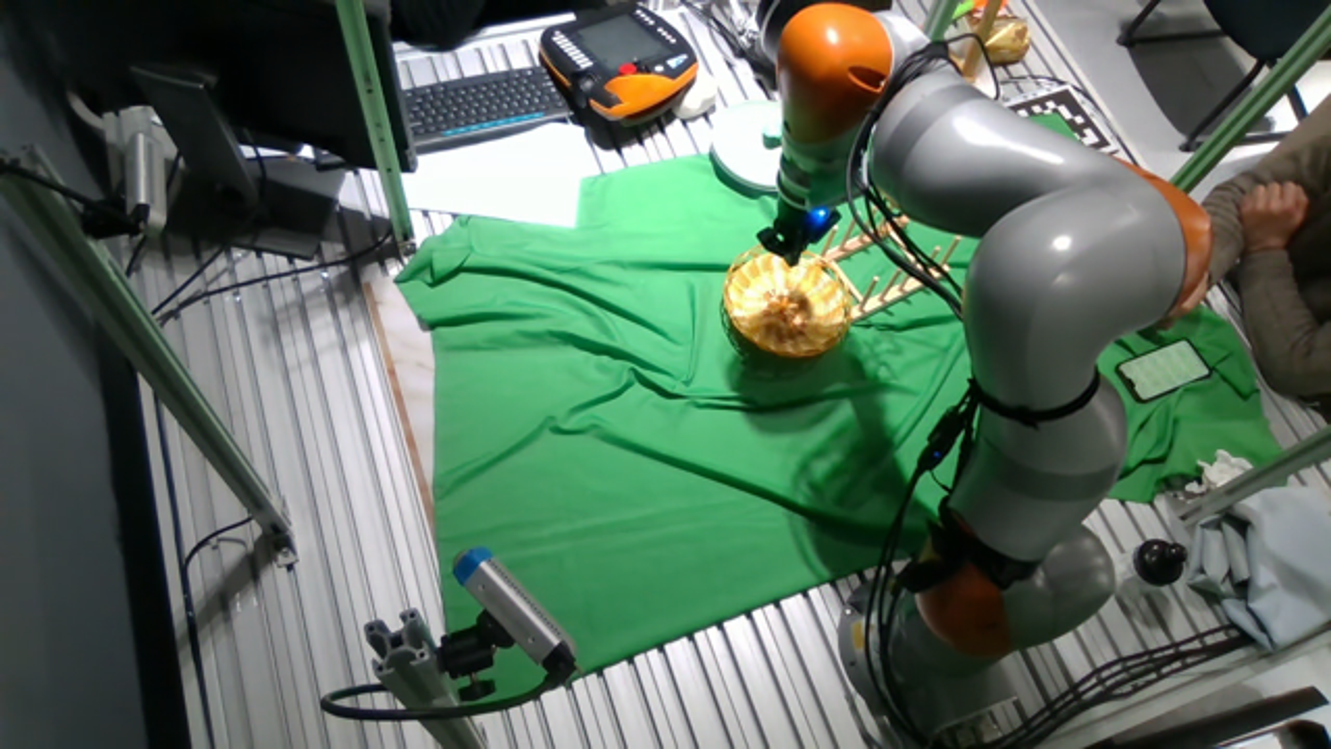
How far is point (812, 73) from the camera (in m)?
1.006
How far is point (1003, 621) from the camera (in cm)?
94.3
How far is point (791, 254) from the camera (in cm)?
135.0
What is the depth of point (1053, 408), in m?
0.811
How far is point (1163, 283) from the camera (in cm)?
75.7
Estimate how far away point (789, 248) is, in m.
1.340
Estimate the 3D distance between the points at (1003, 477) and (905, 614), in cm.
21.0
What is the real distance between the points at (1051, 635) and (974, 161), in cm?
48.3
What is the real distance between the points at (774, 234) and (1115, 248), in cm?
59.9
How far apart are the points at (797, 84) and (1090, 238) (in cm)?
40.3
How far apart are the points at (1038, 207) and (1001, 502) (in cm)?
28.7
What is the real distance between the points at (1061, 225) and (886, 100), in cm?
35.2
